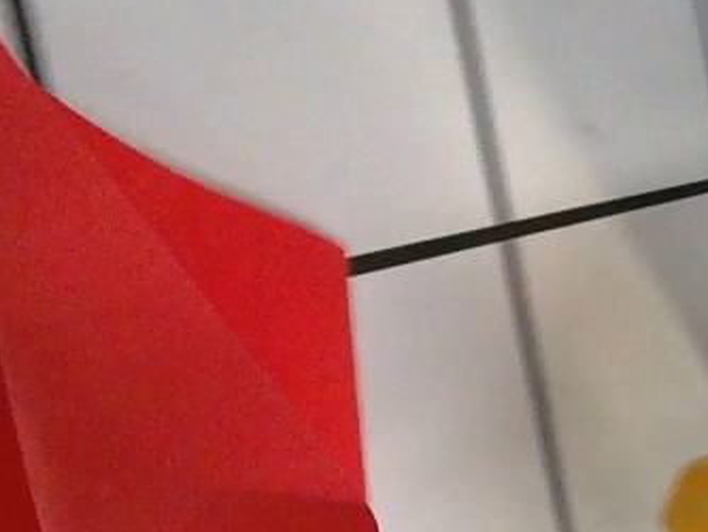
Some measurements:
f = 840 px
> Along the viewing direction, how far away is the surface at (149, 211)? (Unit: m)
Around 0.148 metres.
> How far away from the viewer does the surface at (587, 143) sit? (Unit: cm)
Around 22.0 centimetres.
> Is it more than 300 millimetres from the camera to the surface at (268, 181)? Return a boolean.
False
